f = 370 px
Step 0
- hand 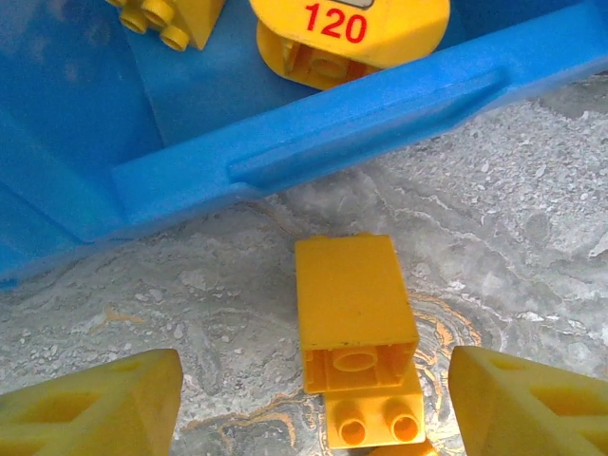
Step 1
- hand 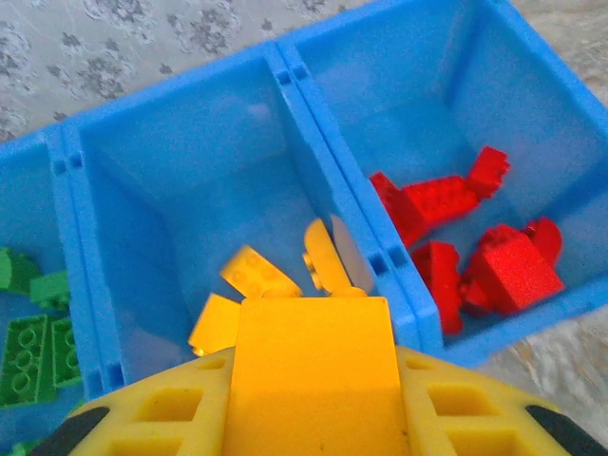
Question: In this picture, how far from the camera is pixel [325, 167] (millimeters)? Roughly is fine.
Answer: 213

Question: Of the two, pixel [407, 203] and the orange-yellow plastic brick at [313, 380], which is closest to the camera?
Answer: orange-yellow plastic brick at [313, 380]

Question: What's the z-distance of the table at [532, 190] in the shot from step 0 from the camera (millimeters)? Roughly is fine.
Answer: 149

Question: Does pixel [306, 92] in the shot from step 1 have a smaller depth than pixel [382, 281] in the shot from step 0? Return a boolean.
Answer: false

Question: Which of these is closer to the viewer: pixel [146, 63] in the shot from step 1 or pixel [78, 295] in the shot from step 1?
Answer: pixel [78, 295] in the shot from step 1

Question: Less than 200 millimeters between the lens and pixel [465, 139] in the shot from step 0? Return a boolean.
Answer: true

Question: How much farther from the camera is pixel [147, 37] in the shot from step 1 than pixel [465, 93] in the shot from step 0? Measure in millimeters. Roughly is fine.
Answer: 252

